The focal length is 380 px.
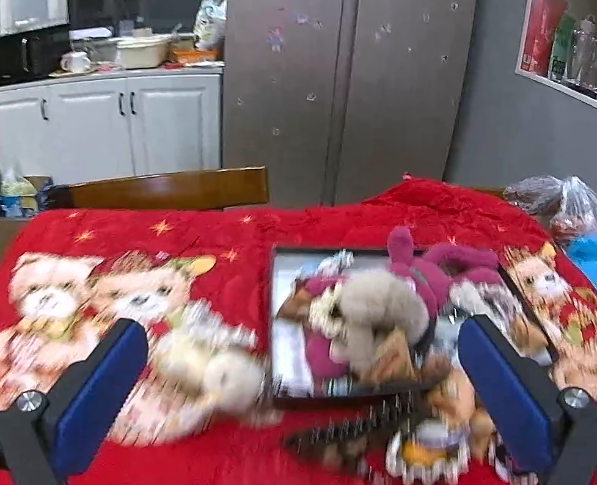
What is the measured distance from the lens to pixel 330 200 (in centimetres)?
150.4

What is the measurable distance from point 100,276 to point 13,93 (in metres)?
1.685

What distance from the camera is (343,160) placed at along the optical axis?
4.581 ft

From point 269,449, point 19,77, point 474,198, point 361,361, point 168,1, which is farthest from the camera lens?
point 168,1

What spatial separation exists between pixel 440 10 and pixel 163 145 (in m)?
1.354

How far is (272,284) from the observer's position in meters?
0.435

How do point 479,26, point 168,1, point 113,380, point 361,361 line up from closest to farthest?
point 113,380 < point 361,361 < point 479,26 < point 168,1

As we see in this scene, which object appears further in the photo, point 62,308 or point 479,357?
point 62,308

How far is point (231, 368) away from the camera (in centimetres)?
31.1

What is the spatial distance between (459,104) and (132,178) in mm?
1290

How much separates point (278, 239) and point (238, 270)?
0.087 m

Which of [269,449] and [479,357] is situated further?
[269,449]

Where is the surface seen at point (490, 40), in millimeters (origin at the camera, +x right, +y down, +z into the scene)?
(712, -731, 1107)

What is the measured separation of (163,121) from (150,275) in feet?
4.512

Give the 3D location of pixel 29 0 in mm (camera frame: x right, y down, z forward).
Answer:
(-1561, -1328, 1388)

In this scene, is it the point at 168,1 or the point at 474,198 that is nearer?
the point at 474,198

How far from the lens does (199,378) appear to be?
30.7 cm

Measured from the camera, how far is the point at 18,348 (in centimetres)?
32.4

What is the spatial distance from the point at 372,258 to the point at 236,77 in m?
0.952

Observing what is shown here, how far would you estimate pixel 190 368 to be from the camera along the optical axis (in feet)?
1.007

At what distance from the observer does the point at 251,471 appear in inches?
10.73

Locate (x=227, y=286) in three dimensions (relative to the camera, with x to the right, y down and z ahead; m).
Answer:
(-0.088, 0.055, 0.460)

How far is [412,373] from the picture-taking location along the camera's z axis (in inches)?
12.90
